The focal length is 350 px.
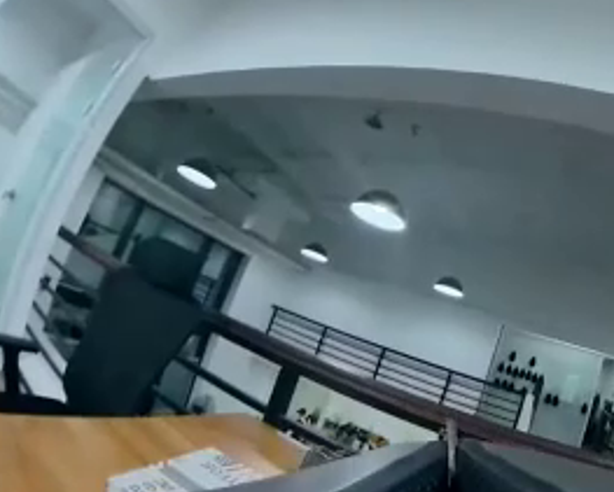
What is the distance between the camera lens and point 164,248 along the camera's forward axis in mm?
1419

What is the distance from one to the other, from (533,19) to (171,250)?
178.8cm

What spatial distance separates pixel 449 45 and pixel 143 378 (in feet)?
5.77

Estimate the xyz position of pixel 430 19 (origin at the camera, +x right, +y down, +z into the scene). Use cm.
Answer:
(51.5, -112.4, 152.9)

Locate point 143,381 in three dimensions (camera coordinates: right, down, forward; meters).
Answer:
(-0.559, 0.425, 1.190)

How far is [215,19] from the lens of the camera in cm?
269.2

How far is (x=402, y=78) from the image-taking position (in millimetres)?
1528

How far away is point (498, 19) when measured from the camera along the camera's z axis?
1329mm

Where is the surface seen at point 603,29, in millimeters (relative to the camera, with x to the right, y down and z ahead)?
(1161, -1000, 1043)

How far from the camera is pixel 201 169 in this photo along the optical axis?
5.30 metres

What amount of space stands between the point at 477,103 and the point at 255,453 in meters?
1.54

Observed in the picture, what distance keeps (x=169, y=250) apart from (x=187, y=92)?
5.728 feet

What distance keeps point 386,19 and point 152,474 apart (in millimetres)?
1994

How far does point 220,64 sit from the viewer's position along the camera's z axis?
2.28m

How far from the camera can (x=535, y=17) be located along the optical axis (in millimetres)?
1234

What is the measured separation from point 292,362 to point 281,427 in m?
0.23

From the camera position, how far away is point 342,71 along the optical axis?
170.3 centimetres

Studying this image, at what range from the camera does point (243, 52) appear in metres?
2.20
